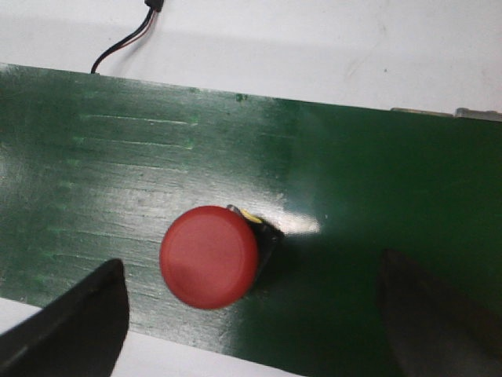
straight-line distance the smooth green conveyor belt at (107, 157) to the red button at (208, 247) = 13 cm
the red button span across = 3 cm
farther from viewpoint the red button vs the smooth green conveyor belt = the smooth green conveyor belt
